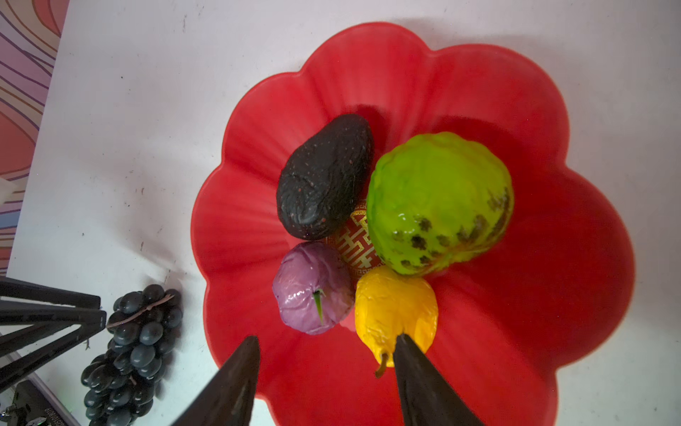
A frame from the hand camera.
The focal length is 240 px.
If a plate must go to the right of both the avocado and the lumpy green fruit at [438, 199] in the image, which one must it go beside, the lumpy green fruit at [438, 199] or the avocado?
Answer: the lumpy green fruit
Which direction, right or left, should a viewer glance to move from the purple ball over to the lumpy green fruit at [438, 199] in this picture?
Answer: right
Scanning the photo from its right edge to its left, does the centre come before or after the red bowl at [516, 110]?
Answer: after
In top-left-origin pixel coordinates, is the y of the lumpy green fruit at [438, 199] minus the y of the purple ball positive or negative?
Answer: negative
